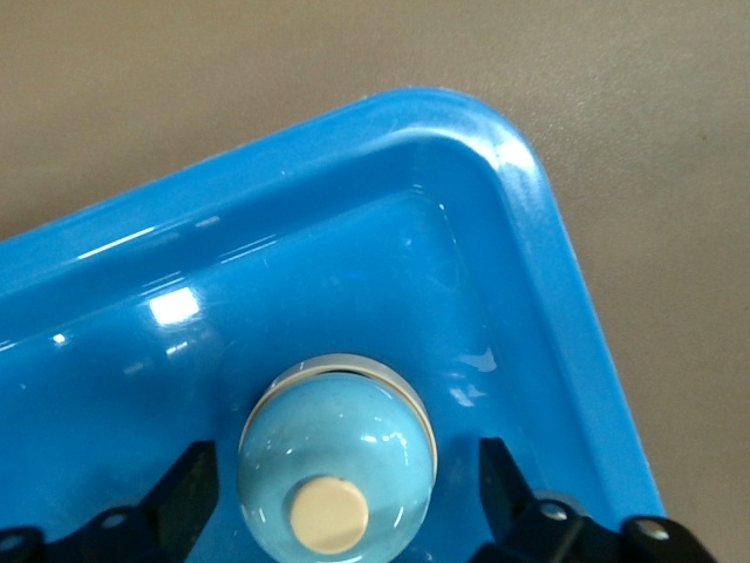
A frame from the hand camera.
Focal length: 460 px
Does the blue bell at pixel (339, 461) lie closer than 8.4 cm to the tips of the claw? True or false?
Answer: True
